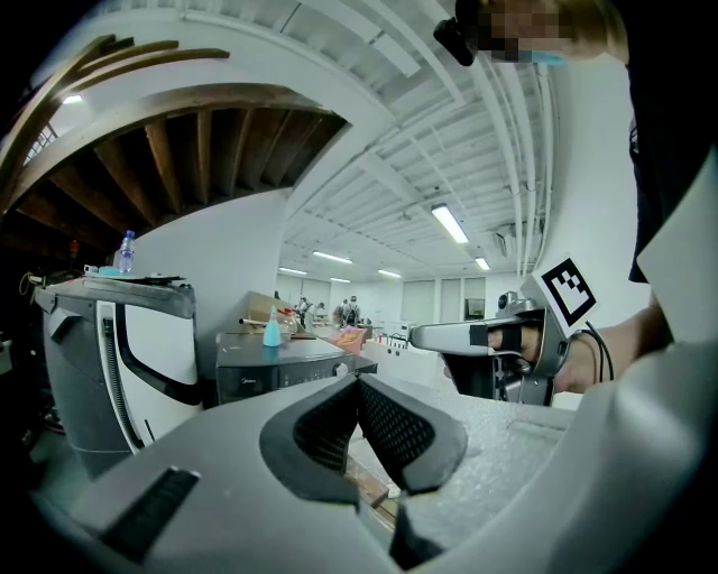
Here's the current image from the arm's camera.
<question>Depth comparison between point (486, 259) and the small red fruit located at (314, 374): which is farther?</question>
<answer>The camera can't see the small red fruit from here.</answer>
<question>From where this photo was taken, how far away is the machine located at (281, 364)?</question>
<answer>about 0.56 meters</answer>
